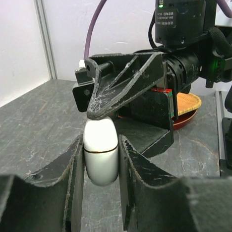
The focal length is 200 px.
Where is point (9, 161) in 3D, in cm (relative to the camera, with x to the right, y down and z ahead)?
(-24.8, 10.7, 43.7)

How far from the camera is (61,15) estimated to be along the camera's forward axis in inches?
31.54

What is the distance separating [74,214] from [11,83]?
2.606ft

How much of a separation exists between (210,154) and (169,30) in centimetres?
32.2

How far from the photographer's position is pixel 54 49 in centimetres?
89.1

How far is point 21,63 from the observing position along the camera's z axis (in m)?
0.78

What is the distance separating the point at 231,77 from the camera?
0.27m

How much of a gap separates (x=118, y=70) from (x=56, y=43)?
0.78 meters

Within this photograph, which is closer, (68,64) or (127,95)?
(127,95)

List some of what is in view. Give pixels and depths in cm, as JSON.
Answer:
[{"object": "small white charging case", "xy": [102, 162], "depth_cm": 11.9}]

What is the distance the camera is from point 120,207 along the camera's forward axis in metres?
0.34

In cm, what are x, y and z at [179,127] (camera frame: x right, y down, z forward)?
(16.7, 3.0, 52.6)

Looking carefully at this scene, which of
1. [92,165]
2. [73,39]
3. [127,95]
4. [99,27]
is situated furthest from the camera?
[73,39]

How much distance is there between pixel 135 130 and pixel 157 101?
37mm

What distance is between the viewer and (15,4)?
707 millimetres

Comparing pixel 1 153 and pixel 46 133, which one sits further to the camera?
pixel 46 133

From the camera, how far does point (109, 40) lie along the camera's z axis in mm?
775

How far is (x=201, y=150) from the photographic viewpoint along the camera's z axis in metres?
0.46
